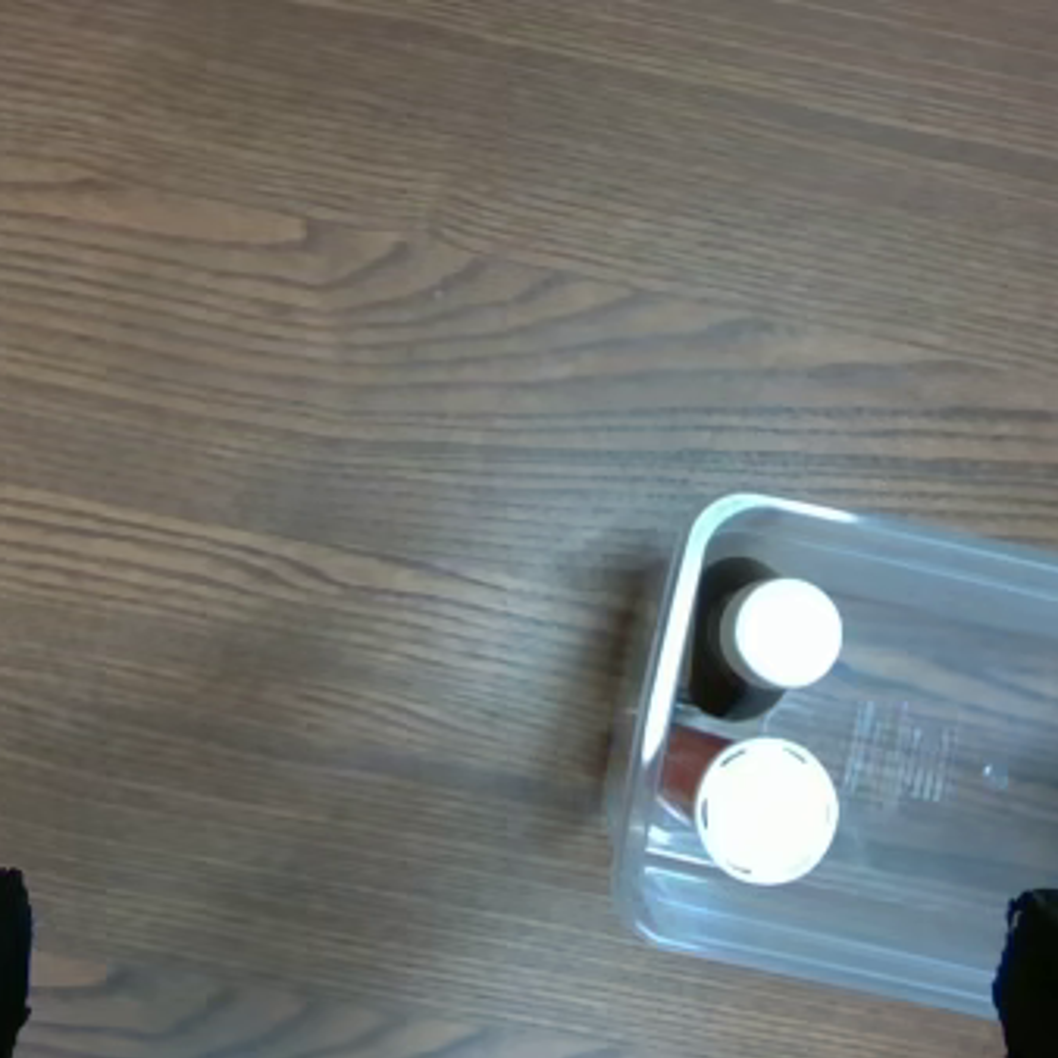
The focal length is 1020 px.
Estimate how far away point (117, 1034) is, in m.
0.357
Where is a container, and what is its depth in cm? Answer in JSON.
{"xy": [978, 724], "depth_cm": 39.4}
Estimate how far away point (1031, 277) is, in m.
0.413
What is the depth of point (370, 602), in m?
0.379
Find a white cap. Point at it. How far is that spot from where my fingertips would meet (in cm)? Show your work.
Where the fingertips would meet: pixel (501, 925), depth ≈ 9.5 cm
White cap: pixel (768, 809), depth ≈ 24.0 cm
Ahead = object depth - fingertip depth = 24.0 - 9.5 = 14.5 cm
Right of the fingertips ≈ 6.2 cm
Down from the fingertips ≈ 2.4 cm
Straight-line distance = √(ahead² + right² + down²) = √(14.5² + 6.2² + 2.4²) = 16.0 cm
